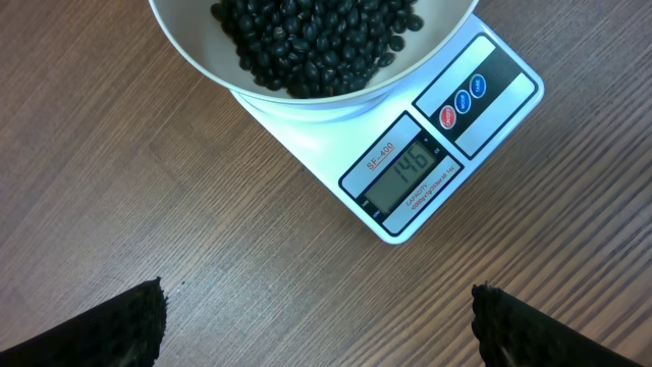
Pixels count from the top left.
<question>Should the TCP slide left or right to align with the white kitchen scale near 392,157?</question>
<answer>right</answer>
<question>From the tips of the fingers, how far is it to the display near 397,182 (millimetres)? Just the number.</question>
<answer>141</answer>
<question>What's the along-axis gap between the gripper tips and the white kitchen scale near 392,157 (millimetres)? Just the number.</question>
<answer>137</answer>
